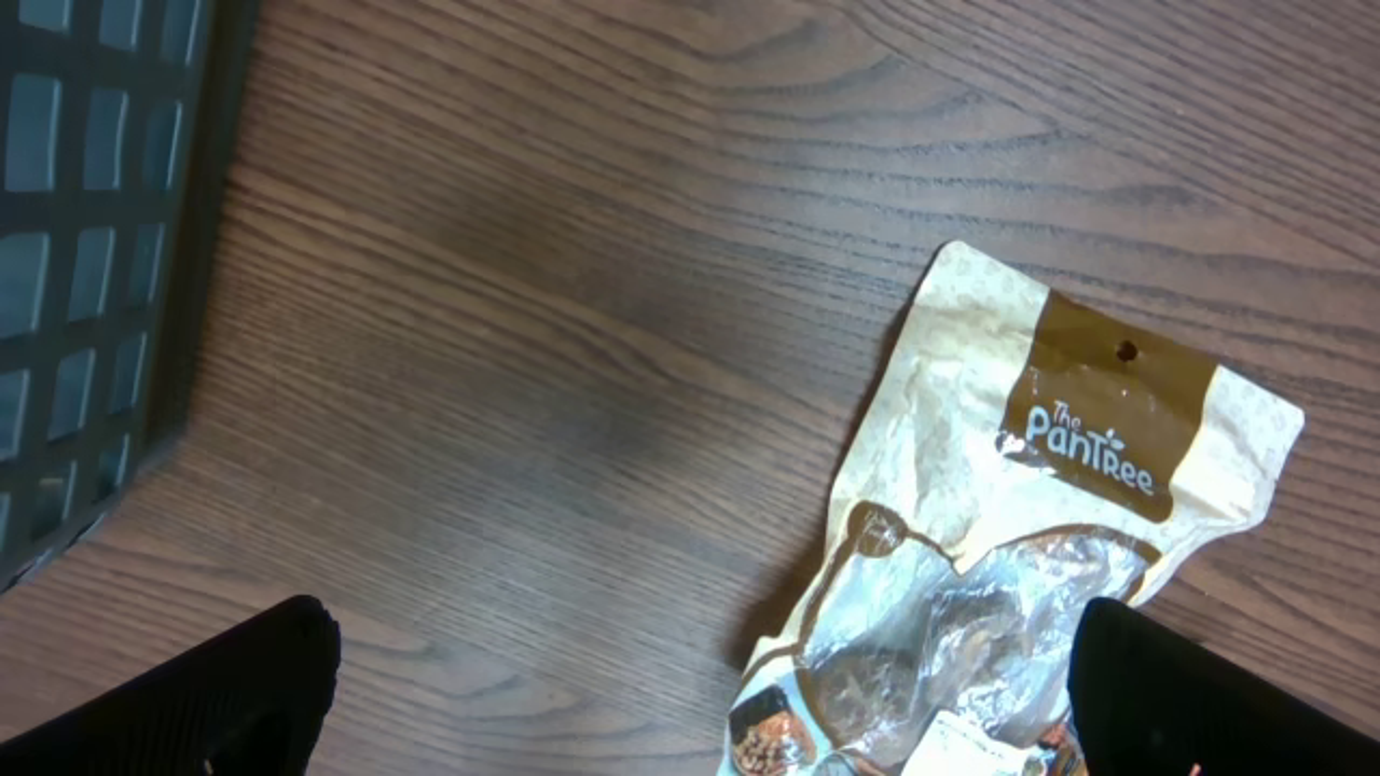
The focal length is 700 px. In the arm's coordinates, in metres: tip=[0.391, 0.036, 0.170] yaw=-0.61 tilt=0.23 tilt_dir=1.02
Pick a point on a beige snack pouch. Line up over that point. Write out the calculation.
Beige snack pouch: at (1066, 451)
Going straight down, the gripper lands at: (699, 377)
Offset right in the image ≈ 0.129 m
Offset up in the image ≈ -0.020 m
Image right, in the arm's axes = (cos(yaw), sin(yaw)) = (cos(-0.61), sin(-0.61)) = (0.820, -0.573)
Image up, in the arm's axes = (-sin(yaw), cos(yaw)) = (0.573, 0.820)
Move = offset right × image right + offset up × image up = 0.129 × (0.820, -0.573) + (-0.020) × (0.573, 0.820) = (0.094, -0.090) m
New position = tip + move = (0.391, 0.036) + (0.094, -0.090) = (0.485, -0.054) m
Length of the move = √(0.094² + (-0.090)²) = 0.130 m
Lined up before the move (within 0.02 m)? 0.130 ≥ 0.02, so no
